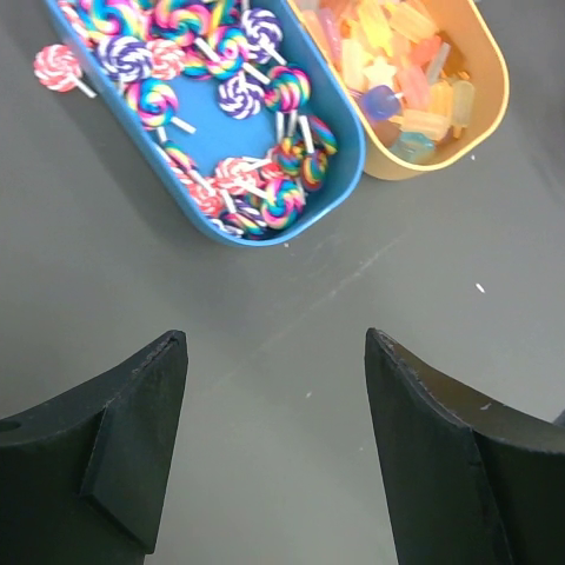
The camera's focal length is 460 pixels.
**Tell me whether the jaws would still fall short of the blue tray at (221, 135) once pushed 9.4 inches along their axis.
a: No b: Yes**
a

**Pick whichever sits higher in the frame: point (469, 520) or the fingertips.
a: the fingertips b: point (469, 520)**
a

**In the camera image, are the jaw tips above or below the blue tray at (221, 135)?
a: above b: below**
b

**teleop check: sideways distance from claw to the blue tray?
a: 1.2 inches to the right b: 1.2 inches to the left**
b

